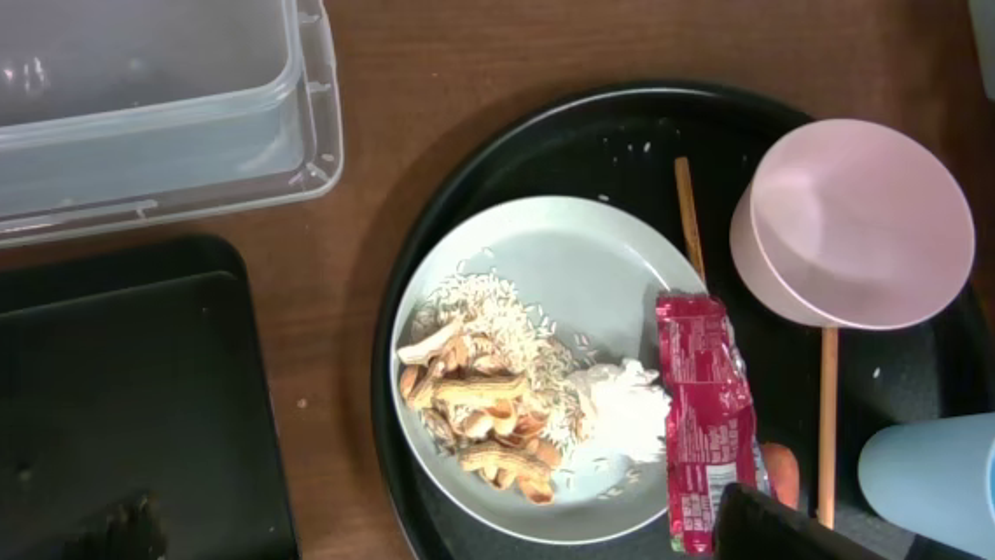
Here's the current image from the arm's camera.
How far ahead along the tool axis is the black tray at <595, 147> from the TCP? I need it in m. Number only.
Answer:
0.290
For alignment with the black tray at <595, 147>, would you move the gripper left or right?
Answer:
right
